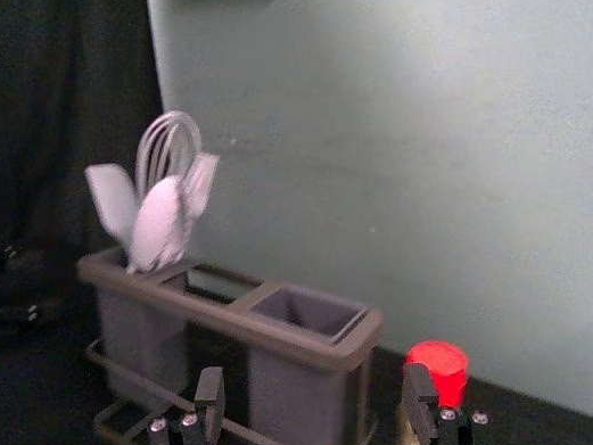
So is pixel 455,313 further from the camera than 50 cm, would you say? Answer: Yes.
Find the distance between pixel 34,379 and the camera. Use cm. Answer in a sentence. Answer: Along the camera's viewing axis, pixel 34,379 is 44.5 cm out.
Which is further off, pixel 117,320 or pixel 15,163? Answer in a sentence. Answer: Of pixel 117,320 and pixel 15,163, the one farther from the camera is pixel 15,163.
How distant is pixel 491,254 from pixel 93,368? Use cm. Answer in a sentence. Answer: distance from pixel 93,368 to pixel 491,254 is roughly 61.1 cm
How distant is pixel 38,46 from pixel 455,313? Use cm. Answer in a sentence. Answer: Taking depth into account, pixel 455,313 and pixel 38,46 are 89.1 cm apart.
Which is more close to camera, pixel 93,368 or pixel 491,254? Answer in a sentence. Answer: In this photo, of pixel 93,368 and pixel 491,254, the one closer to the camera is pixel 93,368.
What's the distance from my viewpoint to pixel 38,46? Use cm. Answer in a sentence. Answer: Measured from the camera, pixel 38,46 is 78.4 cm away.
